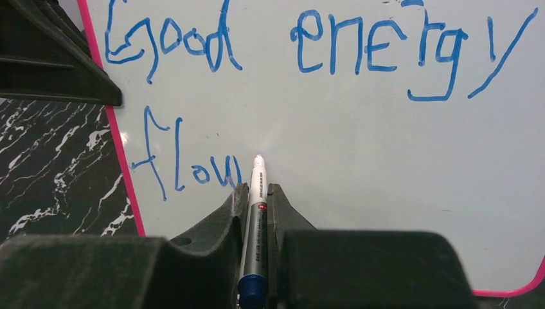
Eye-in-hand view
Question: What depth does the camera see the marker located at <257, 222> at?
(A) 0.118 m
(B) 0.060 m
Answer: A

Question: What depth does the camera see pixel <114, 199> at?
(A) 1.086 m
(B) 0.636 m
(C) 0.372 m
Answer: C

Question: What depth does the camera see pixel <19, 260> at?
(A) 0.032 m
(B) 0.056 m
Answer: A

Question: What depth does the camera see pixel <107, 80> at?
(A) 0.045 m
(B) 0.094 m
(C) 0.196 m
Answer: C

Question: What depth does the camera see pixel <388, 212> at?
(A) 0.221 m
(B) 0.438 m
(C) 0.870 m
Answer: A

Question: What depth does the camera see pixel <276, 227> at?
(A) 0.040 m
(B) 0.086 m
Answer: B

